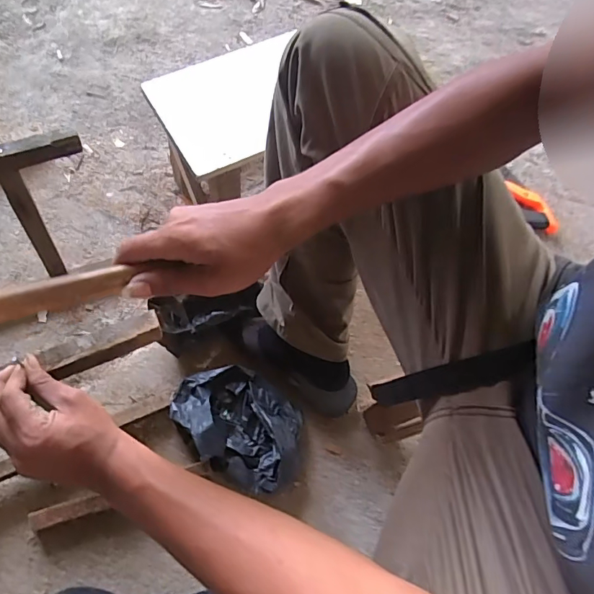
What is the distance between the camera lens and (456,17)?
1.25 meters

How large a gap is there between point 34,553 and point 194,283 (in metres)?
0.56

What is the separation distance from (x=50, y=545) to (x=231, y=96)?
2.523 feet

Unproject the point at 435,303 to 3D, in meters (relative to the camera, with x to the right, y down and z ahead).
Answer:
(0.117, 0.002, 0.439)

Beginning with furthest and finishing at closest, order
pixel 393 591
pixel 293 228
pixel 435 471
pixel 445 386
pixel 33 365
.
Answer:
pixel 445 386 → pixel 435 471 → pixel 33 365 → pixel 293 228 → pixel 393 591

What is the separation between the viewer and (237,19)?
1.12 meters

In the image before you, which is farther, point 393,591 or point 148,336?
point 148,336

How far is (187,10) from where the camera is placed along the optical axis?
3.610 feet

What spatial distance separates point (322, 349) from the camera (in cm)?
64.6

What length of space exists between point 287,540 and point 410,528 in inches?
4.90

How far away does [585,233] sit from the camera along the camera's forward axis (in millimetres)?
1020

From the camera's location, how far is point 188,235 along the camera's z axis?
1.002 ft

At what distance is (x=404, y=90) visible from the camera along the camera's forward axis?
42.1 centimetres

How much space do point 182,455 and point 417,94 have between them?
59.3 cm

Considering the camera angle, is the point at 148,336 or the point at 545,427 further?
the point at 148,336

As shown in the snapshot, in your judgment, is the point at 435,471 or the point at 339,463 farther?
the point at 339,463

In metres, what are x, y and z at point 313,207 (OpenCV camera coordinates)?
(0.008, -0.068, 0.332)

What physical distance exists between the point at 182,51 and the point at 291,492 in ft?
3.28

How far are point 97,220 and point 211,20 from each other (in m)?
0.68

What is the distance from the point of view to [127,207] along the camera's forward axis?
0.84 m

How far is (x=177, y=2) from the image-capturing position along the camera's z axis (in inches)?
43.23

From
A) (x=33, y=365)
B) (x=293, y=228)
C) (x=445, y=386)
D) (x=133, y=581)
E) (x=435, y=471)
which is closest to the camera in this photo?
(x=293, y=228)

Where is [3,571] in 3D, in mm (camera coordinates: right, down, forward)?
(-416, 383, 592)
